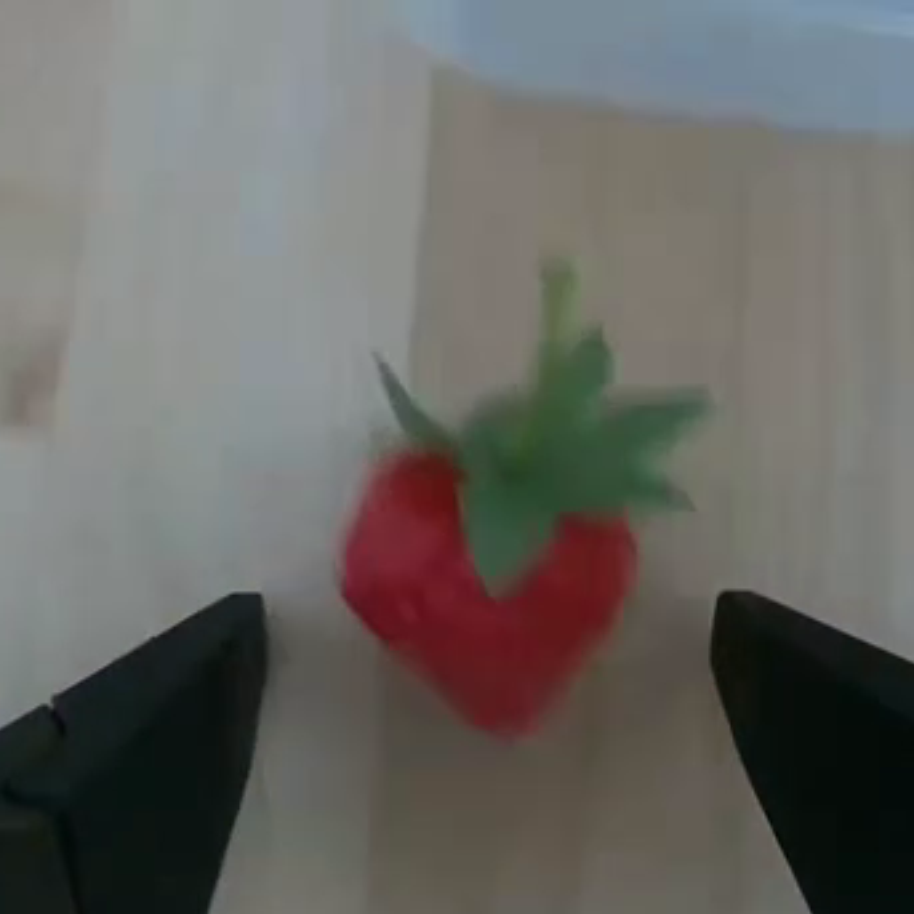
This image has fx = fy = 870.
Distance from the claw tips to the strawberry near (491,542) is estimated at 0.027 m.
